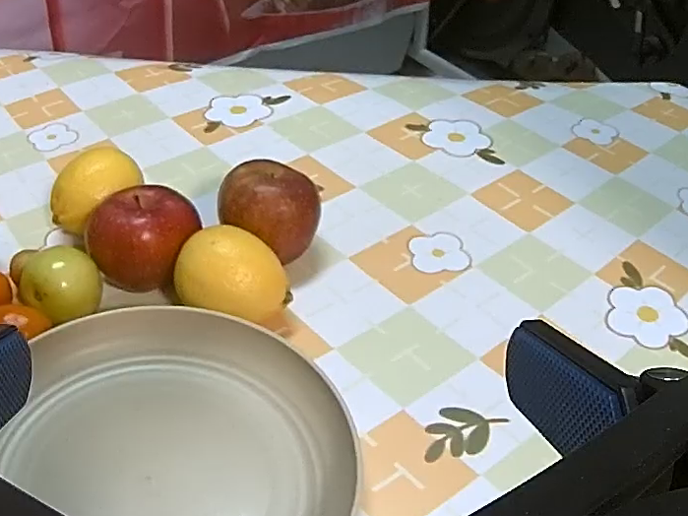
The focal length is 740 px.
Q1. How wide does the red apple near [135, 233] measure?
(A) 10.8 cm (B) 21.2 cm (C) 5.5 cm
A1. C

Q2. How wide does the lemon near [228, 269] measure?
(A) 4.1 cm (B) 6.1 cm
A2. B

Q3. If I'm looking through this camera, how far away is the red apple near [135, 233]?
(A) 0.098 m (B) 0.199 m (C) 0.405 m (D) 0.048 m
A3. C

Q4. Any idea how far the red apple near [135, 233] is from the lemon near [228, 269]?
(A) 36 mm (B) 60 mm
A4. B

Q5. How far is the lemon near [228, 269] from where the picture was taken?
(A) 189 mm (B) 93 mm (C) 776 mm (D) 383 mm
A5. D

